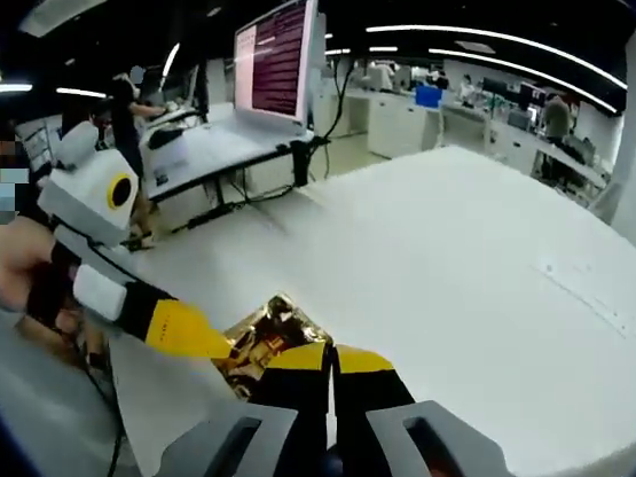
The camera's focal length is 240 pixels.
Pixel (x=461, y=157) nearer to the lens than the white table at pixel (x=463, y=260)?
no
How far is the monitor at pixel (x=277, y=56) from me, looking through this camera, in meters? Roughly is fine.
approximately 0.33 m
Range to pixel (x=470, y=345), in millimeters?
approximately 205 mm
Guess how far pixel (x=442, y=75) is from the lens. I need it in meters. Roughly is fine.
approximately 3.81 m
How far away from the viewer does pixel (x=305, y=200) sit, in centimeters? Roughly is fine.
approximately 47 cm
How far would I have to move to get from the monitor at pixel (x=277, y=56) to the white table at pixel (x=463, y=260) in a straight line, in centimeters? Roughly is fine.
approximately 46 cm
